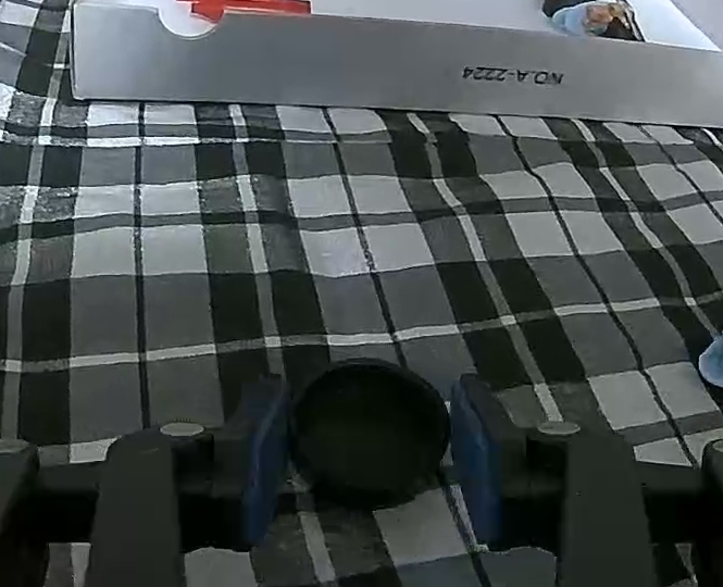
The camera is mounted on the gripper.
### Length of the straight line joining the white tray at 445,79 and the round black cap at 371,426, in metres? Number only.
0.14

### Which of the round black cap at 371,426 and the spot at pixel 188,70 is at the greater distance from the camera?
spot at pixel 188,70

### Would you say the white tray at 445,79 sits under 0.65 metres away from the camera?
Yes

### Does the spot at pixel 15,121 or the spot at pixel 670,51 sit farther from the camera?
spot at pixel 670,51

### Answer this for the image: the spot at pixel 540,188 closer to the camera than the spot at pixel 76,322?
No

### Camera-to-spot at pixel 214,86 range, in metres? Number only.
0.25

